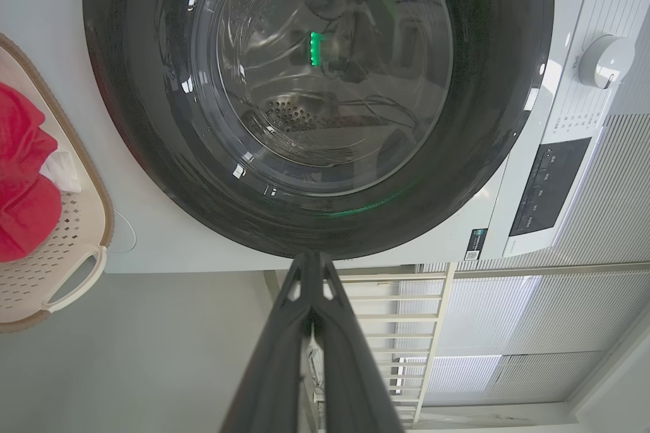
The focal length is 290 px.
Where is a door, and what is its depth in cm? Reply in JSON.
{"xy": [477, 151], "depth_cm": 34.2}
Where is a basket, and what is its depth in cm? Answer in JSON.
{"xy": [86, 199], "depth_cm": 41.6}
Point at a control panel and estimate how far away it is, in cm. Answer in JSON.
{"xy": [544, 189], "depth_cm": 42.5}
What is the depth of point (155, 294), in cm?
73.5
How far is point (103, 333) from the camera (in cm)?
56.7
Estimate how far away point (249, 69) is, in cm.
36.5
